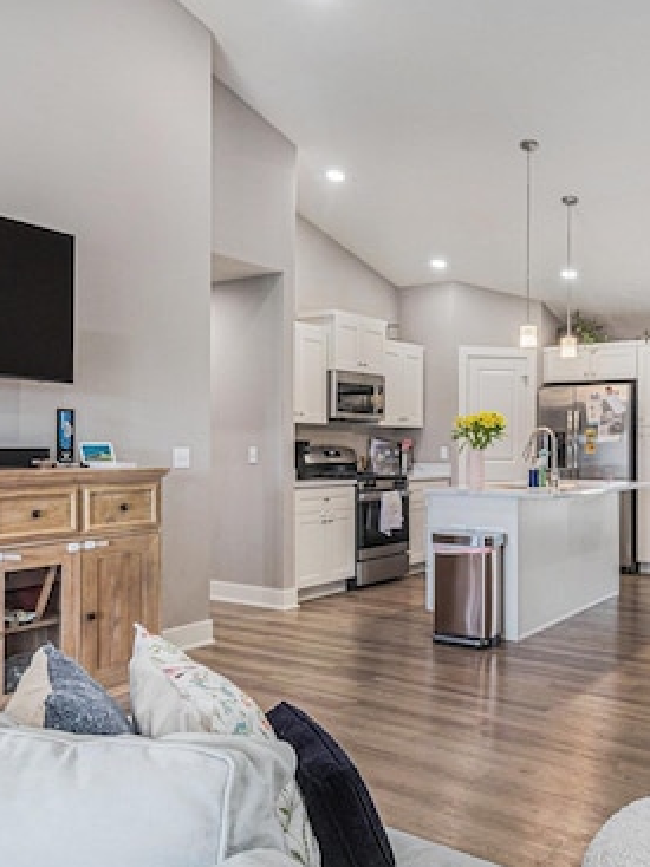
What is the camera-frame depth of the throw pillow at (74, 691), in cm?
106.4
